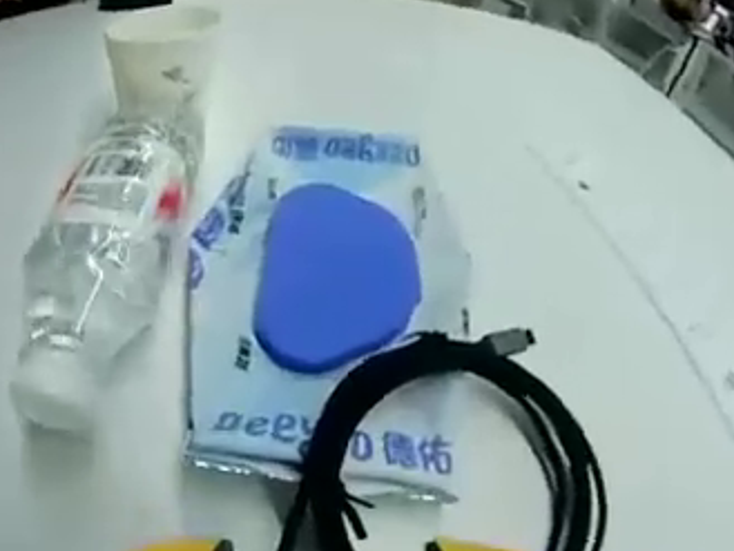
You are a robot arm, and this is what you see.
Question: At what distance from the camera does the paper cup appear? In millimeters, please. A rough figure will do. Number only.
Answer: 217

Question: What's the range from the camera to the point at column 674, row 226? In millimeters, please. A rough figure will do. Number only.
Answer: 389

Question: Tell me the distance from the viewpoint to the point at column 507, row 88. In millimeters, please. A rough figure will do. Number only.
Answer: 489

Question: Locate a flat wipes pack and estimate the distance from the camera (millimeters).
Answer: column 324, row 300, 207 millimetres

